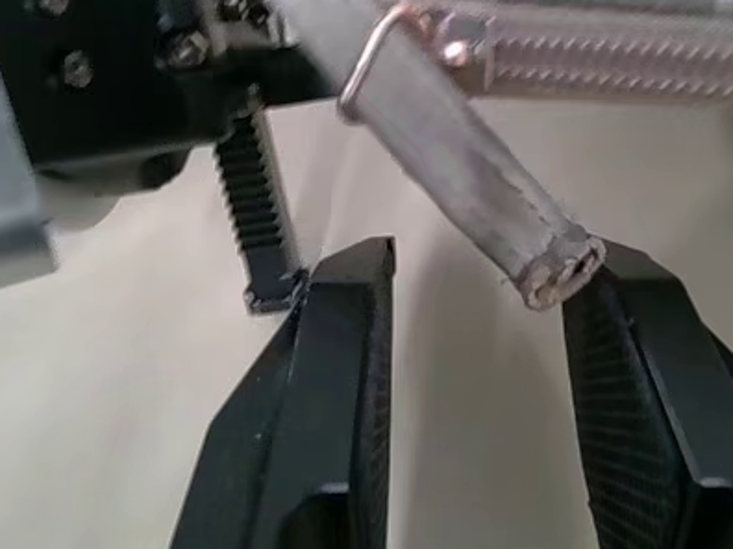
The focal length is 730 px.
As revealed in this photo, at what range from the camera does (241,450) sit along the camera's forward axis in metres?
0.066

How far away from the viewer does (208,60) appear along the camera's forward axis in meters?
0.090

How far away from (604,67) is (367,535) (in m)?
0.048

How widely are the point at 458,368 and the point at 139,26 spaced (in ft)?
0.226

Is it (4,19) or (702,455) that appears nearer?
(702,455)

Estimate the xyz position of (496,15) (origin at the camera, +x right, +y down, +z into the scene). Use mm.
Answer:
(13, -25, 69)

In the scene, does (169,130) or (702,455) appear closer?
(702,455)

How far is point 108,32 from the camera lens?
0.084m

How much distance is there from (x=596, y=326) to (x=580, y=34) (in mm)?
29

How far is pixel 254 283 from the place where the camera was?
0.134 meters

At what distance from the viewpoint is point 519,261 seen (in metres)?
0.069

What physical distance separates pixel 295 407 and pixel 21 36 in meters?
0.053

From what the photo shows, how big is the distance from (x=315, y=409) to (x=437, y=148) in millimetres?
26

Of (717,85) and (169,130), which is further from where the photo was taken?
(169,130)

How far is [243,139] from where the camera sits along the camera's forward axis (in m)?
0.118

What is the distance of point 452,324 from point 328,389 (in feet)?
0.207

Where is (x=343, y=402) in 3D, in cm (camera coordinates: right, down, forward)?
(-0.2, 1.1, 6.6)

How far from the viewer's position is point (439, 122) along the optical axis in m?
0.066

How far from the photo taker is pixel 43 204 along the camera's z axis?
9.1 centimetres

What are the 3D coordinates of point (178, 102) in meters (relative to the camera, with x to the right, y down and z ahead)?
(-0.022, -0.021, 0.089)

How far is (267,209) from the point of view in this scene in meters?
0.127
